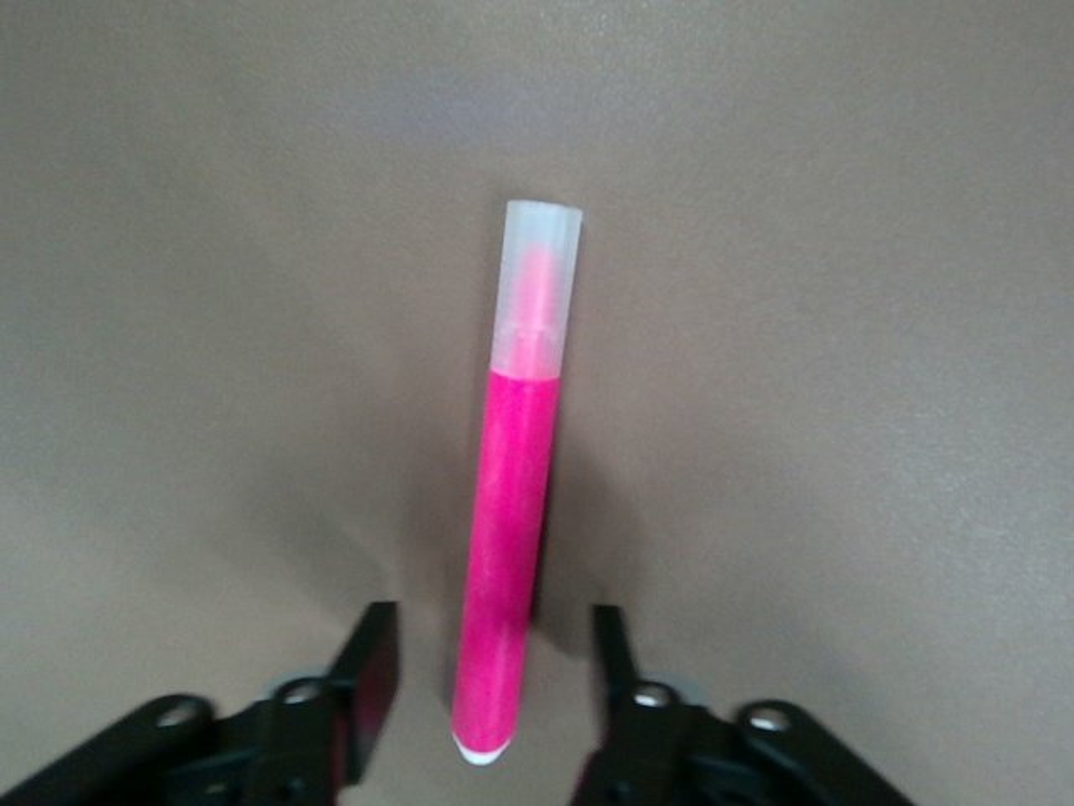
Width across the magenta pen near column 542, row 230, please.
1.5 centimeters
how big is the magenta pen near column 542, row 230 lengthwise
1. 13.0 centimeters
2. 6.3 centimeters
1. 13.0 centimeters
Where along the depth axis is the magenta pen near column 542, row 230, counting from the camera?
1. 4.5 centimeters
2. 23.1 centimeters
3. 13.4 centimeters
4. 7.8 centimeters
3. 13.4 centimeters
